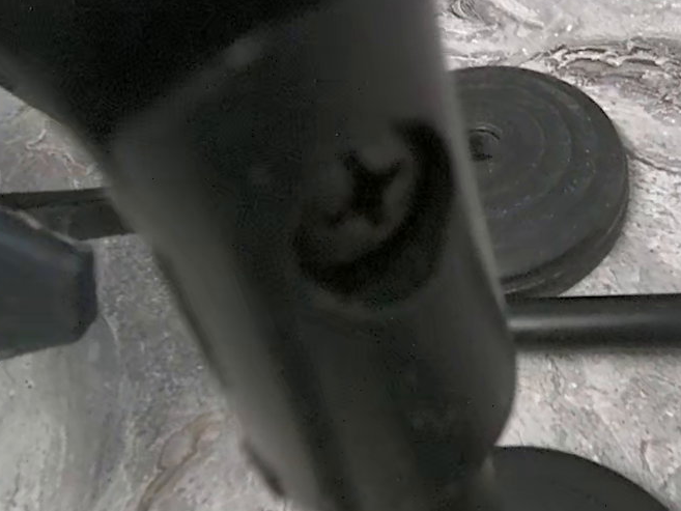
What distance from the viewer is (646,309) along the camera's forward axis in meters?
0.20

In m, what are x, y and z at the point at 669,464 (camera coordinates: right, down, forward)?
(0.093, 0.056, 0.181)

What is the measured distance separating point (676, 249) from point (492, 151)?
0.243ft

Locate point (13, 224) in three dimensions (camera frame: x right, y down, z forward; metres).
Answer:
(-0.052, -0.005, 0.135)

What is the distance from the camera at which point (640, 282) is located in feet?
0.73

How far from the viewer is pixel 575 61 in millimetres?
299

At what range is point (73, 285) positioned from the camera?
0.13m

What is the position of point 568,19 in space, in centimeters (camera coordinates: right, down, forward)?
(10.9, -10.6, 31.8)

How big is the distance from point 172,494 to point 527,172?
14.7 centimetres

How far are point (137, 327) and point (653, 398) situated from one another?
0.575 ft

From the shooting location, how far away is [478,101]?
0.874 ft

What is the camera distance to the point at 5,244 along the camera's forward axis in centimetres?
13.3

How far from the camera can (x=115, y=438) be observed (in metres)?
0.24

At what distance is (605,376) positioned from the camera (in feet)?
0.67

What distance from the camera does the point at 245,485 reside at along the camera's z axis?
21.6 centimetres
